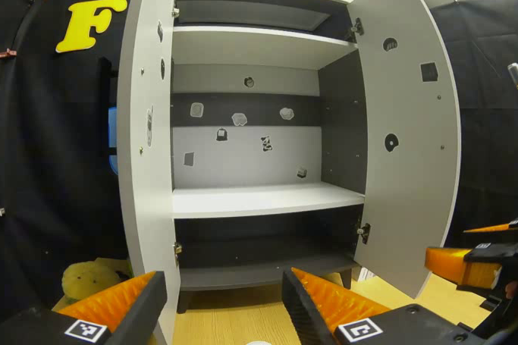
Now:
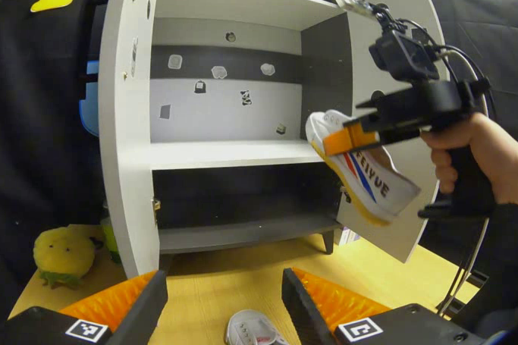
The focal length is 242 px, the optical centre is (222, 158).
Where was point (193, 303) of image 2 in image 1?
[208, 336]
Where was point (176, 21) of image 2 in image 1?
[194, 68]
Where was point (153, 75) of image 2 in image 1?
[174, 122]
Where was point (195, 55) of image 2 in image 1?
[215, 103]
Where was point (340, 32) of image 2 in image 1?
[353, 71]
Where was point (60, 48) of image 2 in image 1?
[83, 87]
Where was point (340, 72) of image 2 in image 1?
[356, 113]
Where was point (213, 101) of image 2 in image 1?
[235, 148]
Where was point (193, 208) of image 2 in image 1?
[214, 250]
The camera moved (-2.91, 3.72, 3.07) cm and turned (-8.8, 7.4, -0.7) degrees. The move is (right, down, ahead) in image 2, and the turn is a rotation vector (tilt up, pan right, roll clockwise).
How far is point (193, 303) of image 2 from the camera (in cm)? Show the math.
Same point in image 1: (208, 336)
Lens distortion: too large to triangulate
Estimated depth ≈ 41.6 cm
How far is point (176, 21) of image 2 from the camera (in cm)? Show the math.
Same point in image 1: (194, 68)
Lens distortion: too large to triangulate
Estimated depth ≈ 62.7 cm
